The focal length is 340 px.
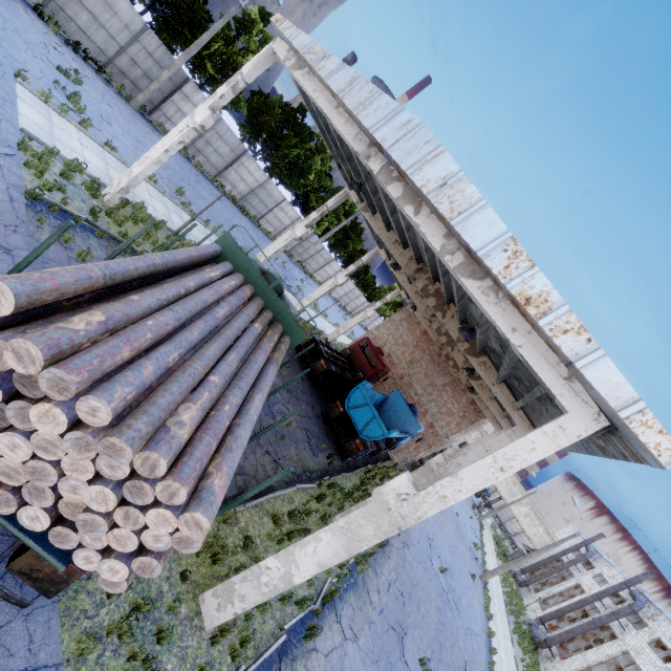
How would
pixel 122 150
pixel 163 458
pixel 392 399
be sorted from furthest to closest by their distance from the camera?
pixel 392 399, pixel 122 150, pixel 163 458

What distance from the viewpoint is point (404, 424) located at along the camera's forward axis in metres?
20.9

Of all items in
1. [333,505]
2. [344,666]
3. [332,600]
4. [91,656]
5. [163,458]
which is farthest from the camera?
[333,505]

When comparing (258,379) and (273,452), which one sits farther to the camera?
(273,452)

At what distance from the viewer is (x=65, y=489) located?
3.42 metres

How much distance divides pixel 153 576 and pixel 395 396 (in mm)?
18946

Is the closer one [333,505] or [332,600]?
[332,600]

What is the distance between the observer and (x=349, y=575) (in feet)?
37.1

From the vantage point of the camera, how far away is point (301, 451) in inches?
545

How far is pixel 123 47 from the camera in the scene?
60.9ft

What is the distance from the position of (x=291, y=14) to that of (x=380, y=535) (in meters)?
102

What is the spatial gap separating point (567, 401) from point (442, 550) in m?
23.4

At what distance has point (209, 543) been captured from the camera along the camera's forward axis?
24.1 ft

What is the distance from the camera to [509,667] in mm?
21391

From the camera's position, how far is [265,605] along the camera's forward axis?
7.68m

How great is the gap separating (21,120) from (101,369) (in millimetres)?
12418

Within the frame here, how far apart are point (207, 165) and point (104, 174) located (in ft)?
49.0

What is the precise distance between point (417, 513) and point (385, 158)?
7395 millimetres

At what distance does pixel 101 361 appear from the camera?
3.33 metres

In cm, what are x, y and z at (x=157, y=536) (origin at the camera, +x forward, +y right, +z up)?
(358, -190, -214)

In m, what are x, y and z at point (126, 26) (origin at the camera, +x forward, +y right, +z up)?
(17.97, -11.20, 16.54)

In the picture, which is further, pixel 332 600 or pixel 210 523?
pixel 332 600

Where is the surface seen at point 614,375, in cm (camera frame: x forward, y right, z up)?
(478, 398, -58)
